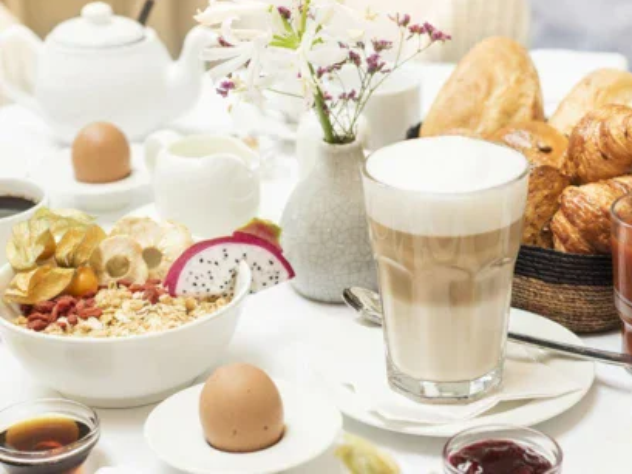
[INFO] true length of the white flower vase located at 329,226: 9.5 cm
[INFO] the tall latte glass located at 444,260 vs the white flower vase located at 329,226 farther: The white flower vase
[INFO] grip width for the tall latte glass located at 444,260: 7.3 cm
[INFO] the tall latte glass located at 444,260 span: 14.0 cm
